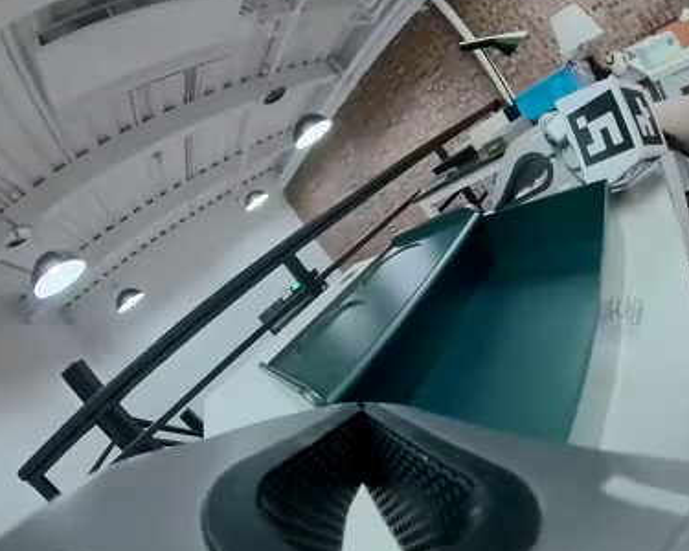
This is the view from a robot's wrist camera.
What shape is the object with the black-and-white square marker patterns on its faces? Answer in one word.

Cube

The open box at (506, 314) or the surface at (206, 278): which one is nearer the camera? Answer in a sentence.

The open box at (506, 314) is in front.

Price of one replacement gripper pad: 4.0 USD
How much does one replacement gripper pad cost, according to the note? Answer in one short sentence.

One replacement gripper pad costs 4.0 USD.

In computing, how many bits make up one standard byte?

Eight bits

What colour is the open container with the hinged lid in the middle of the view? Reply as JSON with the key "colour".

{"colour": "dark green"}

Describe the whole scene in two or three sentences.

A tilted, wide-angle view shows an open dark green container with a hinged lid on a white surface, next to a white cube with black marker patterns. Behind it are a black rail, a brick wall and a cluttered work area with lamps. Dome-shaped lights hang from a high white ceiling, and part of the gripper shows along the bottom edge.

